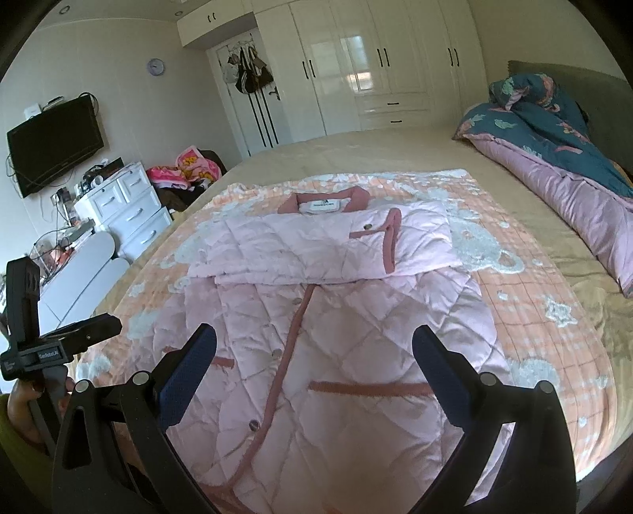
Distance from camera: which is greater, the surface at (496, 240) or the surface at (266, 462)?
Options: the surface at (266, 462) | the surface at (496, 240)
-> the surface at (496, 240)
What is the depth value of the surface at (433, 284)?
Options: 63.9 cm | 265.8 cm | 130.3 cm | 31.3 cm
-> 31.3 cm
Camera distance of the surface at (256, 261)?
Options: 24.0 cm | 39.7 cm | 65.4 cm | 14.6 cm
-> 39.7 cm
Need the closer of the surface at (222, 286) and the surface at (332, 72) to the camera.
Options: the surface at (332, 72) | the surface at (222, 286)
-> the surface at (222, 286)
What's the depth of the surface at (259, 102) in this frame?
Options: 272.3 cm | 130.3 cm
-> 272.3 cm
If I drew a straight line from the surface at (222, 286) to the surface at (332, 72), how long would it be?
Options: 56.2 cm | 26.5 cm | 119.3 cm | 253.3 cm
-> 253.3 cm
Next, the distance between the surface at (266, 462) and the surface at (433, 284).
Options: 30.9 cm | 8.4 cm | 4.4 cm | 16.1 cm
-> 30.9 cm
